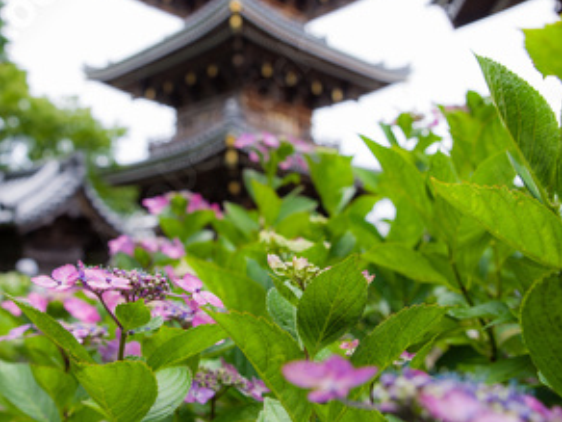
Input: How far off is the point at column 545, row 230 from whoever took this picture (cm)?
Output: Approximately 44.3 cm.
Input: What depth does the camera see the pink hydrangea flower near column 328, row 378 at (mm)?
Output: The depth is 316 mm.
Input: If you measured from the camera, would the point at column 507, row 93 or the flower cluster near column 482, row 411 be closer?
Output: It's the flower cluster near column 482, row 411.
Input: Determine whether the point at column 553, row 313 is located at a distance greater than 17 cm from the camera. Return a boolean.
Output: True
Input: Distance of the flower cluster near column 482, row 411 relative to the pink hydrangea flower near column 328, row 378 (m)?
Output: 0.073 m or so.
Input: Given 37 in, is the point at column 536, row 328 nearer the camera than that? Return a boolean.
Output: True
